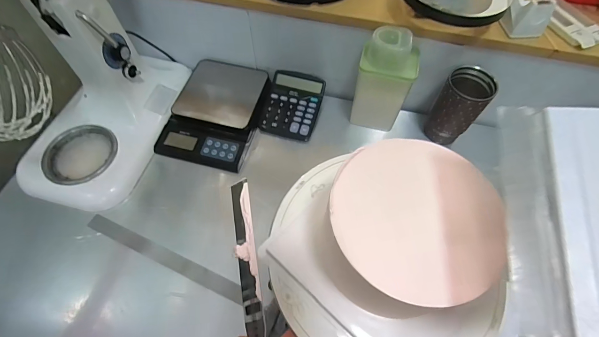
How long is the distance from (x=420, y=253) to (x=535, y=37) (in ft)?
1.585

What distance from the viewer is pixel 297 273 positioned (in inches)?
14.43

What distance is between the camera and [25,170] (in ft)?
1.891

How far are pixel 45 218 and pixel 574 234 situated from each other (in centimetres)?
84.3

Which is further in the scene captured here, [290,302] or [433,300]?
[290,302]

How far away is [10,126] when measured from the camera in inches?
18.29

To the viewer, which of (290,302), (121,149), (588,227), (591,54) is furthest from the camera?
(121,149)

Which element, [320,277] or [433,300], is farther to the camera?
[320,277]

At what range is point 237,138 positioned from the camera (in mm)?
628

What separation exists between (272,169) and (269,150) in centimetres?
3.9

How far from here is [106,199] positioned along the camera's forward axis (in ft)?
1.909

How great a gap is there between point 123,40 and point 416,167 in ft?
1.876

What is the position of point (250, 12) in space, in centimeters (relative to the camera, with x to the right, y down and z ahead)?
(-9.4, -29.8, 59.7)

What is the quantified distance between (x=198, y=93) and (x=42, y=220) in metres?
0.418

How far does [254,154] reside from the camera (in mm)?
645

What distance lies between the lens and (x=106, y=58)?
55.7cm

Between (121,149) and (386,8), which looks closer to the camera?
(386,8)

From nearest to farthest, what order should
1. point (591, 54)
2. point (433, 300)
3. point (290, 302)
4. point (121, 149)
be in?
point (433, 300) < point (290, 302) < point (591, 54) < point (121, 149)

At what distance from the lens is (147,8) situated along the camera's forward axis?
63.9 centimetres

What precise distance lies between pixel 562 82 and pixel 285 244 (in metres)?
0.571

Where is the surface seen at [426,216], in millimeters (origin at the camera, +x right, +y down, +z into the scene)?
(118, 44, 290)

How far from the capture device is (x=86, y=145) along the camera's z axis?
0.626 m

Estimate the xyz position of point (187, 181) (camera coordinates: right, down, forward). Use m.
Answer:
(-0.311, 0.037, 0.862)
